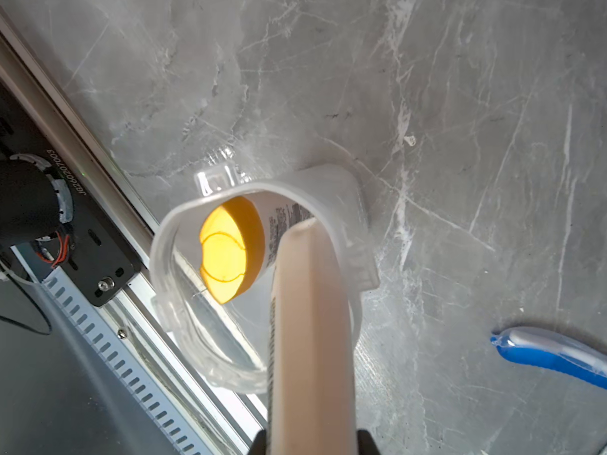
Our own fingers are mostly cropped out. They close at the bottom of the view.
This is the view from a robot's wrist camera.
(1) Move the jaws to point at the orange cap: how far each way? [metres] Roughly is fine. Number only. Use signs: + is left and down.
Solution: (+0.04, -0.03)
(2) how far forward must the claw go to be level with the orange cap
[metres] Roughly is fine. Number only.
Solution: 0.06
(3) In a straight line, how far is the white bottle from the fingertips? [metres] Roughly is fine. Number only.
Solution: 0.03
